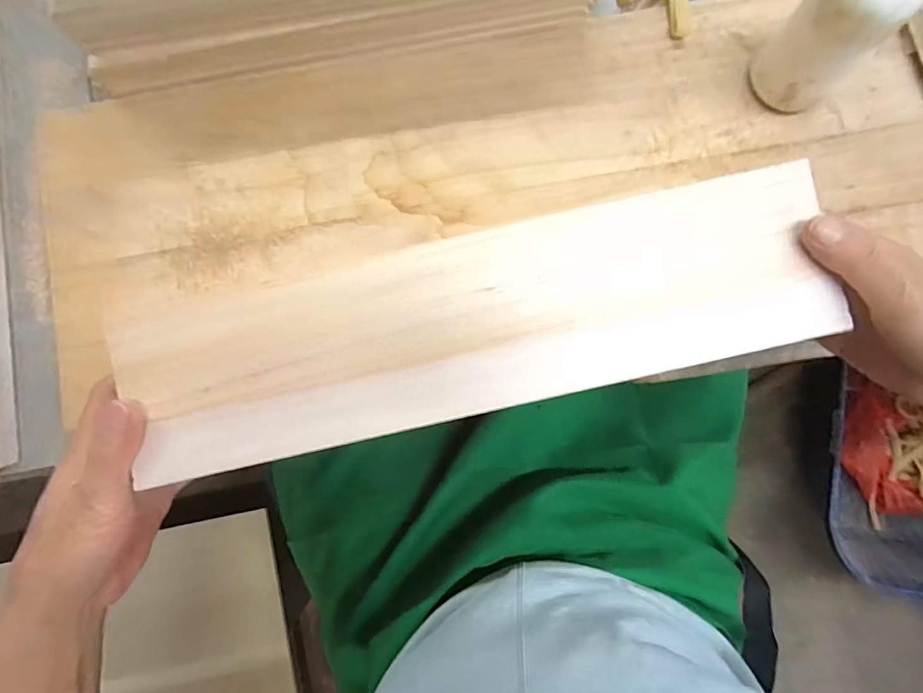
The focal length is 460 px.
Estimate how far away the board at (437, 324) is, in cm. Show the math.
Edge pixels: (116, 372), (819, 211)
Actual size ≈ 38.6 cm
Size in pixels = sqrt((819 - 116)^2 + (372 - 211)^2) = 721 px
Depth = focal length * actual size / size in pixels = 460 * 38.6 / 721 = 24.6 cm
